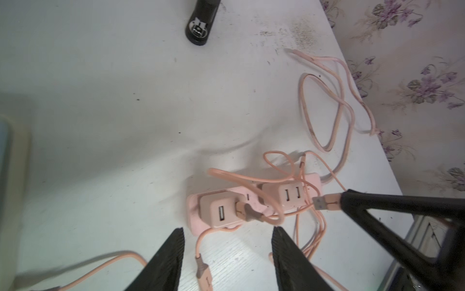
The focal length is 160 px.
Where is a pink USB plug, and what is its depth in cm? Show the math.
Pixel: (326, 201)
Edges: (314, 203), (339, 201)
Size in pixels = √((339 - 314)² + (203 - 201)²) = 25 px
Physical size ≈ 2.4 cm
Distance = focal length × physical size / size in pixels = 160 × 2.4 / 25 = 15.4 cm
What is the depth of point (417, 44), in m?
0.41
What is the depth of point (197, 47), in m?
0.27
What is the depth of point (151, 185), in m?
0.20
